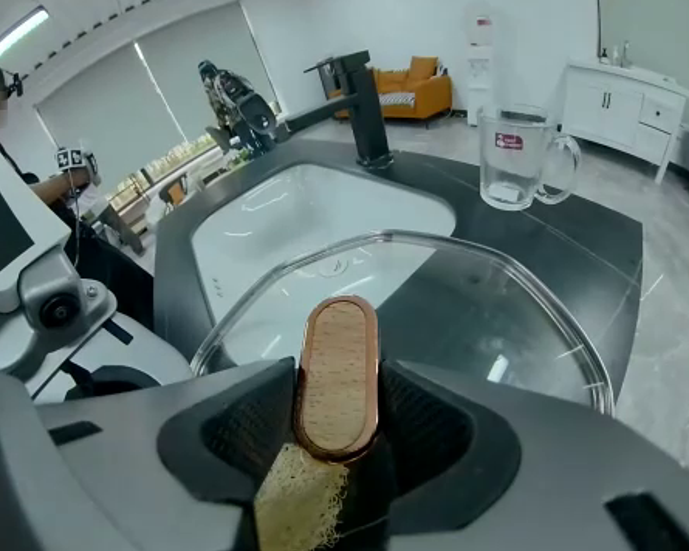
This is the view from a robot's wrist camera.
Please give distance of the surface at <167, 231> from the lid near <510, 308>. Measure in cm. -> 61.9 centimetres
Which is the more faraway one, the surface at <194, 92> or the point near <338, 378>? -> The surface at <194, 92>
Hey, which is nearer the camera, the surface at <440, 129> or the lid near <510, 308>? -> The lid near <510, 308>
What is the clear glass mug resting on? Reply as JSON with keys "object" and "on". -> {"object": "clear glass mug", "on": "dark countertop"}
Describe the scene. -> A gripper is over a dark countertop with a white sink and a black faucet, with a round clear glass lid in front of it. A clear glass mug stands on the counter. Behind it are an orange sofa, a white cabinet and a pale floor.
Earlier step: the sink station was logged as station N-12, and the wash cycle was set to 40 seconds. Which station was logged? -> Station N-12
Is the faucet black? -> Yes, it's black.
